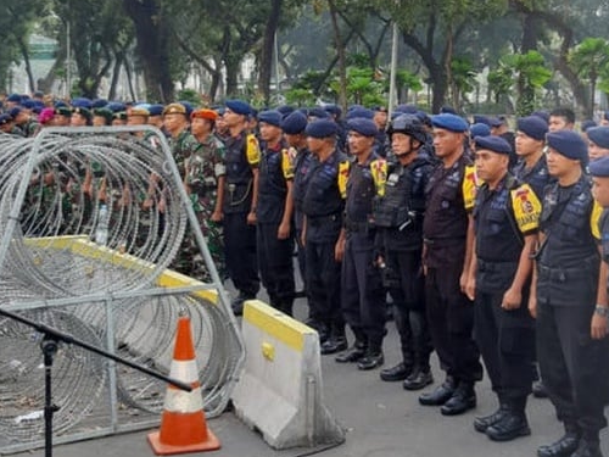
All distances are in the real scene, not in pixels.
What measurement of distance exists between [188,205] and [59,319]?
901 millimetres

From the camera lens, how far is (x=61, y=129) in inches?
208

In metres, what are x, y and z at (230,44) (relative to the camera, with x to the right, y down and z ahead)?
(-2.00, -5.06, 28.10)

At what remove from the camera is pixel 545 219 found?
483 cm

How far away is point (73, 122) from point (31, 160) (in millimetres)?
5926

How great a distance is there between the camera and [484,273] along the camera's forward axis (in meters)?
5.31

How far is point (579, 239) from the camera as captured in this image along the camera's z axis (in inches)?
185

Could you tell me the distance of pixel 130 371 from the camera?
646 centimetres

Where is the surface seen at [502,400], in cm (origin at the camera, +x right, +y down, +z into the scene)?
(106, 93, 535)

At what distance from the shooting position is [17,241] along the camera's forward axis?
17.6 feet

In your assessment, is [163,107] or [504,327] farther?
[163,107]

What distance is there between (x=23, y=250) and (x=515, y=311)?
101 inches

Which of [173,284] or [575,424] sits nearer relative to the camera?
[575,424]

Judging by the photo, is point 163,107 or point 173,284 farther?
point 163,107

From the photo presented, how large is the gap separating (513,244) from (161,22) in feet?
65.2

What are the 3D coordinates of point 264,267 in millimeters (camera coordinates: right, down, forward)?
(-309, 310, 8085)

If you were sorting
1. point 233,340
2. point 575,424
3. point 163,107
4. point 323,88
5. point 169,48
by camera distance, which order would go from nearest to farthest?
1. point 575,424
2. point 233,340
3. point 163,107
4. point 323,88
5. point 169,48

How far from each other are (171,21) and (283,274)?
56.9 ft

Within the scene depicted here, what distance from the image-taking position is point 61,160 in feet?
19.9

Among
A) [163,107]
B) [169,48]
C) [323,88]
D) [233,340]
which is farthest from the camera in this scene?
[169,48]

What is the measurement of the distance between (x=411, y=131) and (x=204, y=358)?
183cm

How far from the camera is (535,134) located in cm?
544

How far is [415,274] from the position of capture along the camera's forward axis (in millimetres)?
6180
